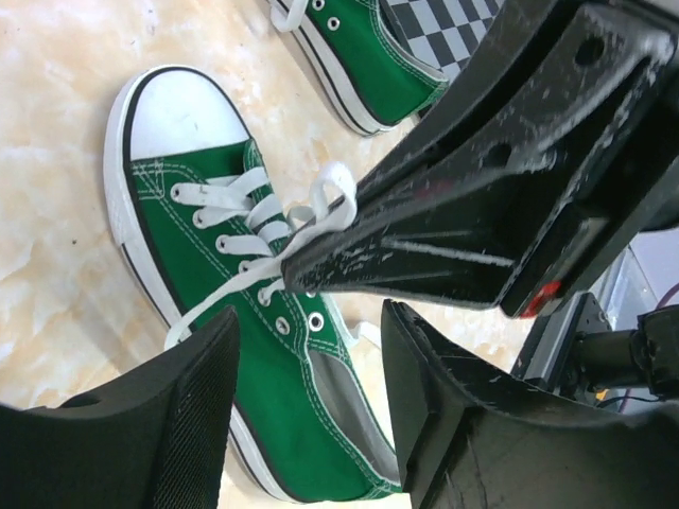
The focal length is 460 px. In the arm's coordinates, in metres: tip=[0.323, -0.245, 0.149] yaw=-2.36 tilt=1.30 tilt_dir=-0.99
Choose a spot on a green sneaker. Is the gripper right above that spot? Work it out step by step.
Green sneaker: at (201, 227)
Spot straight below the gripper: (173, 360)
Offset right in the image: about -0.009 m (measured parallel to the ground, though from here the point appears right of the landing spot)
Offset up in the image: about 0.062 m
Image right, in the arm's axes = (cos(yaw), sin(yaw)) = (cos(-2.36), sin(-2.36)) = (-0.710, -0.704)
Image up, in the arm's axes = (-sin(yaw), cos(yaw)) = (0.704, -0.710)
Move = offset right * image right + offset up * image up = -0.009 * (-0.710, -0.704) + 0.062 * (0.704, -0.710) = (0.050, -0.038) m
Target = tip + move = (0.323, -0.245) + (0.050, -0.038) = (0.373, -0.283) m
Length of the move = sqrt(0.050^2 + (-0.038)^2) = 0.063 m
Lined up (within 0.02 m)? 0.063 >= 0.02, so no
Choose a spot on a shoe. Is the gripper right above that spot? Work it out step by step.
Shoe: at (379, 82)
Spot straight below the gripper: (173, 360)
Offset right in the image: about 0.117 m
Offset up in the image: about 0.215 m
Image right, in the arm's axes = (cos(yaw), sin(yaw)) = (cos(-2.36), sin(-2.36)) = (-0.710, -0.704)
Image up, in the arm's axes = (-sin(yaw), cos(yaw)) = (0.704, -0.710)
Move = offset right * image right + offset up * image up = 0.117 * (-0.710, -0.704) + 0.215 * (0.704, -0.710) = (0.068, -0.235) m
Target = tip + move = (0.323, -0.245) + (0.068, -0.235) = (0.391, -0.480) m
Length of the move = sqrt(0.068^2 + (-0.235)^2) = 0.245 m
Lined up (within 0.02 m)? 0.245 >= 0.02, so no
